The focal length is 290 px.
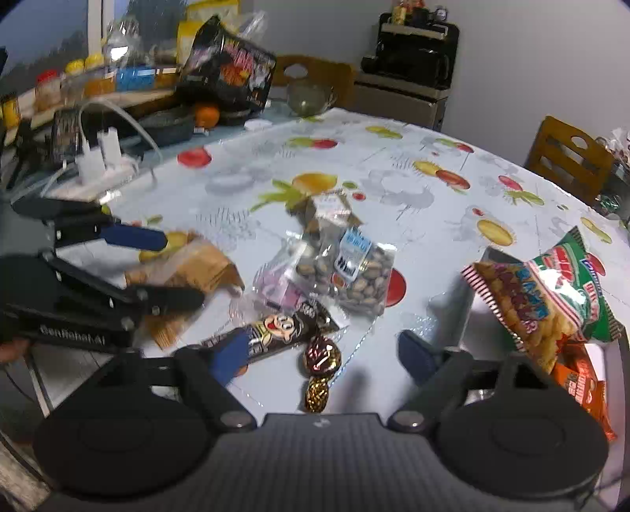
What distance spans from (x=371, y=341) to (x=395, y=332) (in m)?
0.02

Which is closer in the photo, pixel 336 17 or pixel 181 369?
pixel 181 369

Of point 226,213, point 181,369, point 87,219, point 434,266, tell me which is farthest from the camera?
point 226,213

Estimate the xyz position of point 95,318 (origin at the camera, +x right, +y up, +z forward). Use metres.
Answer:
(-0.104, -0.025, 0.103)

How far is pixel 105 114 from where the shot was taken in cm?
44.1

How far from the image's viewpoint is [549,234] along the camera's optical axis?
34.6 cm

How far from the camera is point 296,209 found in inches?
12.10

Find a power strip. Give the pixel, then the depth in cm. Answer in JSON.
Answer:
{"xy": [109, 179], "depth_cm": 33.1}

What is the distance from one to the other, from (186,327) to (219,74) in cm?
50.6

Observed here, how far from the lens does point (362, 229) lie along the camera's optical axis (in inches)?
11.88

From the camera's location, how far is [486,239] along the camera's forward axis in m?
0.32

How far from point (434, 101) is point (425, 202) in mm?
921

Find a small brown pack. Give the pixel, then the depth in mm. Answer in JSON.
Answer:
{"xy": [326, 208], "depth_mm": 276}

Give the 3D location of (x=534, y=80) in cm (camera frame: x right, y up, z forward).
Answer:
(100.3, 86.9, 89.5)

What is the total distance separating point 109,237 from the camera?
6.97 inches

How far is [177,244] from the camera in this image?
0.26m

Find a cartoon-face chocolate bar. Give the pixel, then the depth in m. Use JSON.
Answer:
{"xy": [275, 331], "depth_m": 0.185}

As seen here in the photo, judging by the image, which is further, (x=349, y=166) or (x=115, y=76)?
(x=115, y=76)

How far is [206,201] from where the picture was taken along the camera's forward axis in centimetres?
32.3

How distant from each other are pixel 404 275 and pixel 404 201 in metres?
0.13
